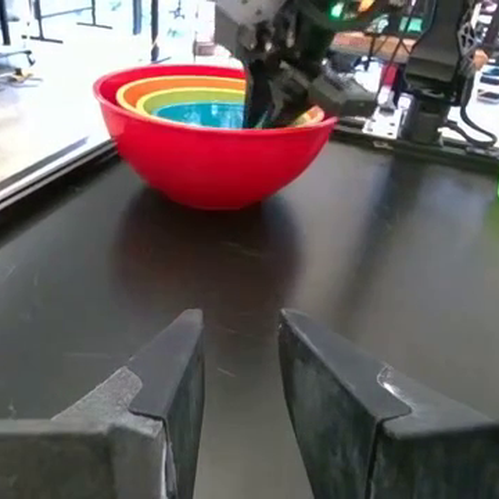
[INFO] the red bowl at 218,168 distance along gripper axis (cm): 28.9
